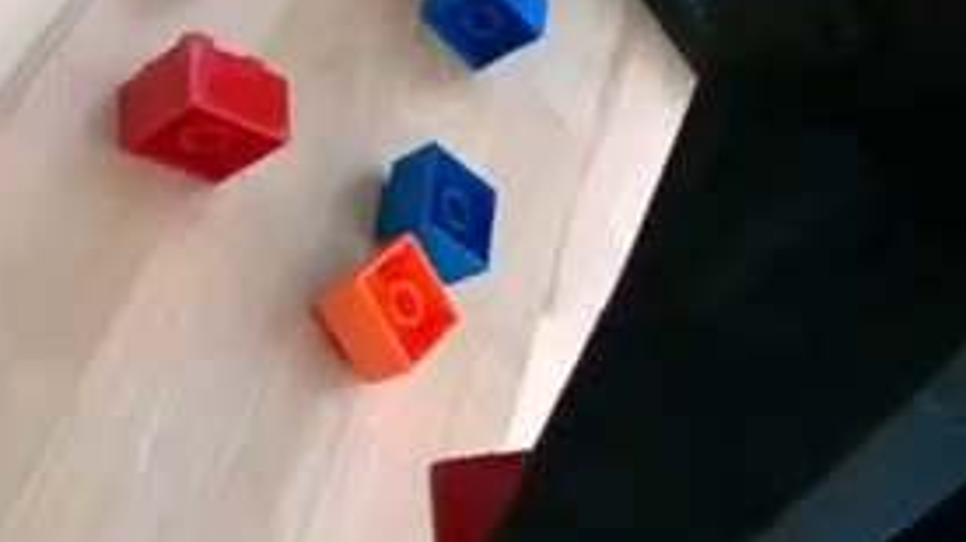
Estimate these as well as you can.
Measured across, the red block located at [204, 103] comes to 41 millimetres.
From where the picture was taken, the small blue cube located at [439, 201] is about 355 millimetres away.
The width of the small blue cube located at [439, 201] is 40 millimetres.
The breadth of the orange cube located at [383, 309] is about 38 millimetres.
